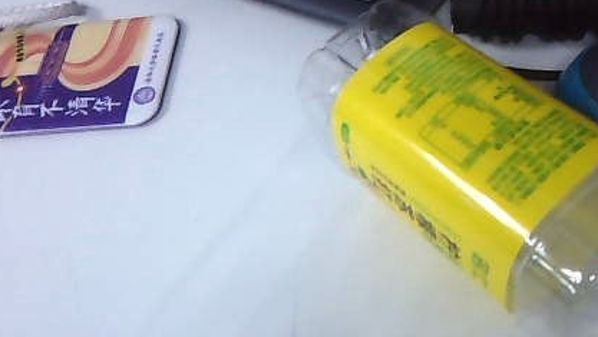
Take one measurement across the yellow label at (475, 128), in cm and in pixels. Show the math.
True size ≈ 5.8 cm
Edge pixels: (408, 218), (516, 75)
Size in pixels = √((516 − 408)² + (218 − 75)²) = 179 px
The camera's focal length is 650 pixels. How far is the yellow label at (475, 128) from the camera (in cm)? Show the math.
Distance = focal length × true size / size in pixels = 650 × 5.8 / 179 = 21.1 cm
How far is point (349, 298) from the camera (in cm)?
24.1
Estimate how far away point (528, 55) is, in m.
0.283
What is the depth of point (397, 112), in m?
0.208
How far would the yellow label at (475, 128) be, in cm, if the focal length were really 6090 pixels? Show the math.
Distance = focal length × true size / size in pixels = 6090 × 5.8 / 179 = 197.3 cm
